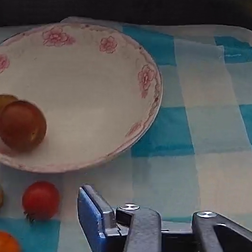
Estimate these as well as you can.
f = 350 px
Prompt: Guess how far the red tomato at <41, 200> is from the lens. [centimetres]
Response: 25.0 centimetres, roughly.

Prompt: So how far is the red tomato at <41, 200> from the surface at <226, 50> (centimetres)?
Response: It comes to 25.4 centimetres.

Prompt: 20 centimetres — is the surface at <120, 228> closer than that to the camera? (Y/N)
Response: Y.

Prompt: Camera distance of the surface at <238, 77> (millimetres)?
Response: Its depth is about 360 millimetres.

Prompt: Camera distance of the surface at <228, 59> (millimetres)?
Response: The surface at <228, 59> sits about 374 millimetres away.

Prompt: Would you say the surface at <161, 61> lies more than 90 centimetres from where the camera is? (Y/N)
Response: N.

